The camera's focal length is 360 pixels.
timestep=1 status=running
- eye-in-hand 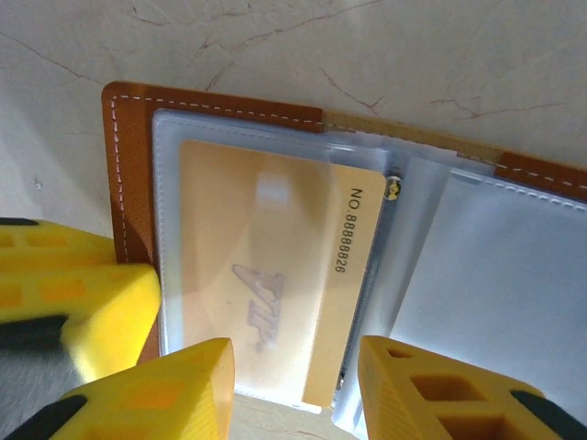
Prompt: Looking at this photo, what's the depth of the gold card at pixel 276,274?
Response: 105 millimetres.

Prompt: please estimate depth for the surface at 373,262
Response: 96 millimetres.

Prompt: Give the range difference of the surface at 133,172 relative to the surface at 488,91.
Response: 25 millimetres.

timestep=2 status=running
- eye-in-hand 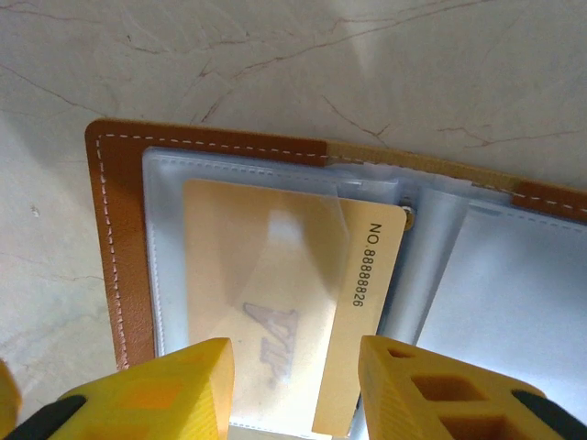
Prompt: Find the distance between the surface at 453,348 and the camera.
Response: 92 millimetres.

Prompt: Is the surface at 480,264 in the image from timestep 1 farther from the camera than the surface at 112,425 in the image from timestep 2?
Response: Yes.

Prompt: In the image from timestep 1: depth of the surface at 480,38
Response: 78 millimetres.

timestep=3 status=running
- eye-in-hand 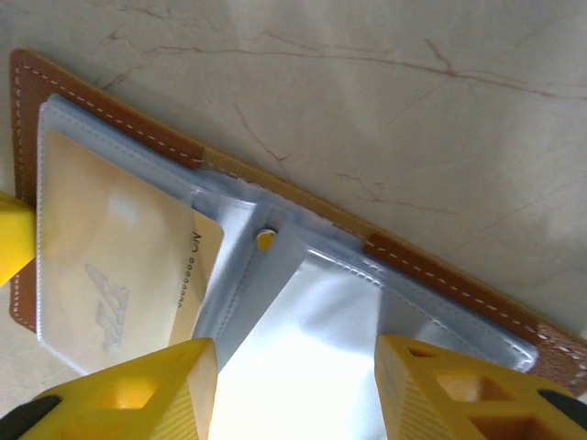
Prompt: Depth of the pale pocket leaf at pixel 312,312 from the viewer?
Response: 85 millimetres.

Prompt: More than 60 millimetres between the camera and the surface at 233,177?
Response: Yes.

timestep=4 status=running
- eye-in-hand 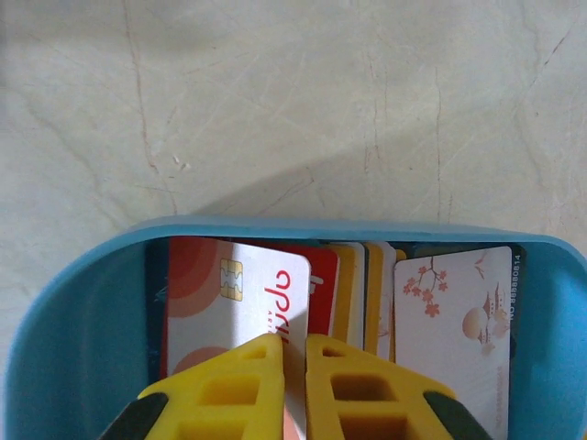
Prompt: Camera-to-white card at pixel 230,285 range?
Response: 101 millimetres.

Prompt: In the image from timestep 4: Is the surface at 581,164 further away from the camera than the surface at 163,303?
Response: Yes.

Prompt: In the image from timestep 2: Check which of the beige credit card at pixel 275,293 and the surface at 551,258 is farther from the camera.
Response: The beige credit card at pixel 275,293.

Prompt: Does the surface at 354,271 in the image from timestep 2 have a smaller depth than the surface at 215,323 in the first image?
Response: Yes.

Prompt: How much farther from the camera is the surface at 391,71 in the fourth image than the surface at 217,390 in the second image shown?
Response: 69 millimetres.

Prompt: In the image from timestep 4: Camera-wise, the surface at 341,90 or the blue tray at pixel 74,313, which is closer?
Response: The blue tray at pixel 74,313.

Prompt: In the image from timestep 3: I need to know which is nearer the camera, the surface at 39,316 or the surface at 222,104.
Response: The surface at 222,104.

